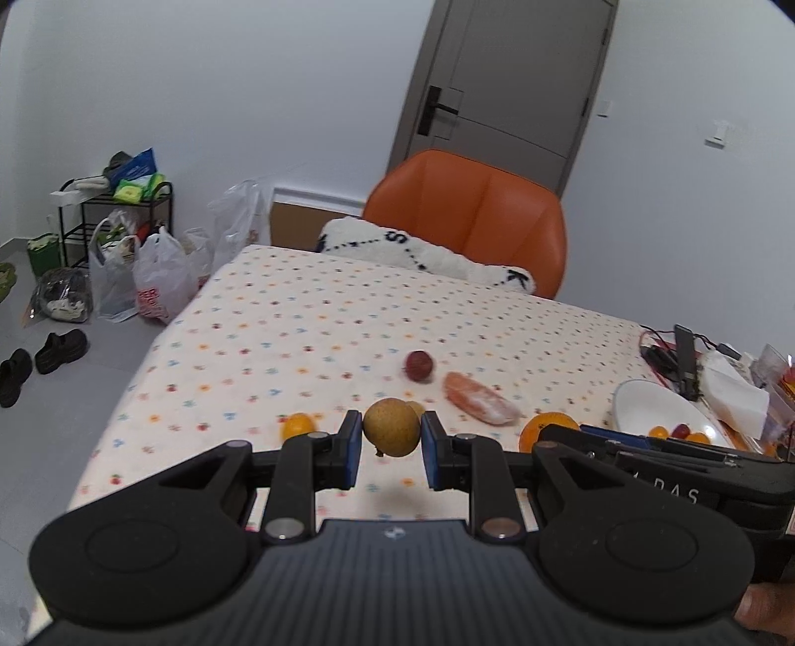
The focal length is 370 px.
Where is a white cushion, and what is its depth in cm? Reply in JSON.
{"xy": [428, 256], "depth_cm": 77.3}
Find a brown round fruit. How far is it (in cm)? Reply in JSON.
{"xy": [391, 426], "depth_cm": 14.3}
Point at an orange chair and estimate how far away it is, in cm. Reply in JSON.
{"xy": [472, 219], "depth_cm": 84.7}
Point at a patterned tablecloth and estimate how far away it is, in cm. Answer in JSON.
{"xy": [308, 318], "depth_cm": 36.1}
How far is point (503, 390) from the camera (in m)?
0.340
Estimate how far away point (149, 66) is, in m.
1.098
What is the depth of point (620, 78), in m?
1.173
